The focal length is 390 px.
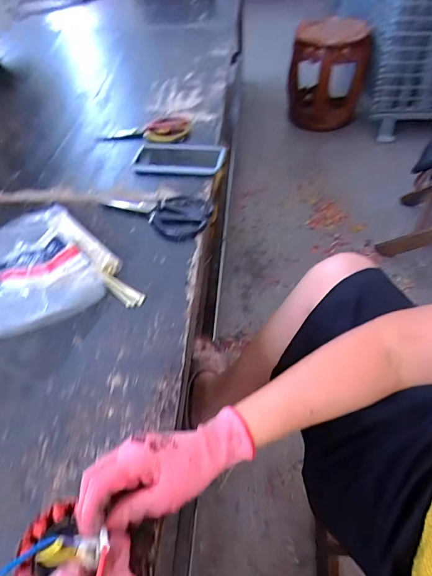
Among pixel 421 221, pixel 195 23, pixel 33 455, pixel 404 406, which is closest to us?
pixel 33 455

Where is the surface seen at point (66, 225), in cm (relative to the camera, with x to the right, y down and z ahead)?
(-24.0, -10.1, 62.3)

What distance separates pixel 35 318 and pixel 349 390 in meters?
0.369

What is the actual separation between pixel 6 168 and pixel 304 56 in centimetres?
130.6

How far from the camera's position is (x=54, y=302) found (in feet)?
1.653

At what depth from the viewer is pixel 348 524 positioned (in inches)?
18.68

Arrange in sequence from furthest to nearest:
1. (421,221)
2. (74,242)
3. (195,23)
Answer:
(421,221)
(195,23)
(74,242)

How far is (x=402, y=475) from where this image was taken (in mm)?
437

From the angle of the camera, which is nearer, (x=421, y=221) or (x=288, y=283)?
(x=288, y=283)

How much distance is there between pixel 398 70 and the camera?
1.476m

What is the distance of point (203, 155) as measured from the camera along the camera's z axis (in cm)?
76.4

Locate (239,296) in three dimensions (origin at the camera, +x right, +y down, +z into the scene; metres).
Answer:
(0.074, 0.027, 1.240)

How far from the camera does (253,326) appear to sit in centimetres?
115.0

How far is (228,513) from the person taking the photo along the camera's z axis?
84.5 cm

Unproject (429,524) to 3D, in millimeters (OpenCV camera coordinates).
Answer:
(205, 227, 375)

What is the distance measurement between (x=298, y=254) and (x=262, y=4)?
1.456 meters

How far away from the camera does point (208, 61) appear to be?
1074mm

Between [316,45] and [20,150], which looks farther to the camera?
[316,45]

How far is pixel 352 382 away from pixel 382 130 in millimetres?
1607

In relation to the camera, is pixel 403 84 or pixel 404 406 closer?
pixel 404 406

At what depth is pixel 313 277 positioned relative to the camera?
619mm

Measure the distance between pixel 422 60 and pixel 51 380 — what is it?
168.0 cm

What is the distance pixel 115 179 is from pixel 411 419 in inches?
24.43
